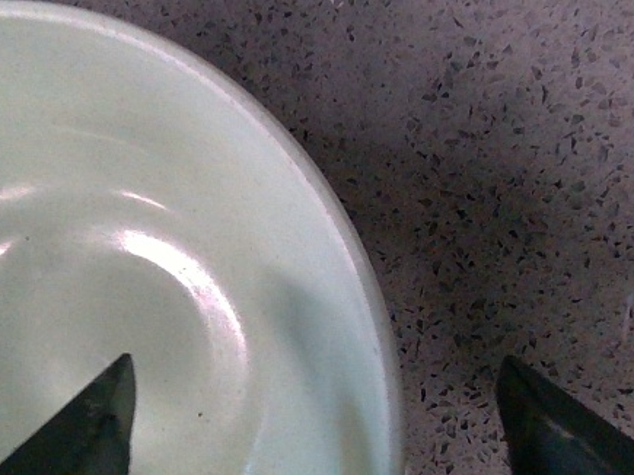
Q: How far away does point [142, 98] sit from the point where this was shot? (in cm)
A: 9.9 cm.
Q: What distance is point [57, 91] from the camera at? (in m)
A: 0.105 m.
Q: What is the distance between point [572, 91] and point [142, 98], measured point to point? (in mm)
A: 99 mm.
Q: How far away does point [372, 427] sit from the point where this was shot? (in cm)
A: 8.5 cm.
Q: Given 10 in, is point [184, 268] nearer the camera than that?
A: Yes.
